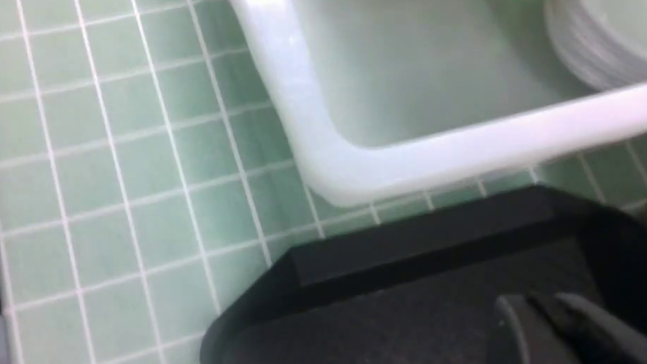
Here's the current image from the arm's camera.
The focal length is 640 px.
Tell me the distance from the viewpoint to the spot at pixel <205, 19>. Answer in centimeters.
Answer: 47.4 cm
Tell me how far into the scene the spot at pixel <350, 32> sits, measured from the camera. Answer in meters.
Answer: 0.477 m
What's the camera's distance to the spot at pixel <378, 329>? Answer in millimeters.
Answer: 408 mm
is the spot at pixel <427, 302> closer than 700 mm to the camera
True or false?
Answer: True
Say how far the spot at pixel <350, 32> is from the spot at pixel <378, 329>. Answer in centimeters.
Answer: 21.7 cm
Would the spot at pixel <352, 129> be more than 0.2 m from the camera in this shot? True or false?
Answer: True
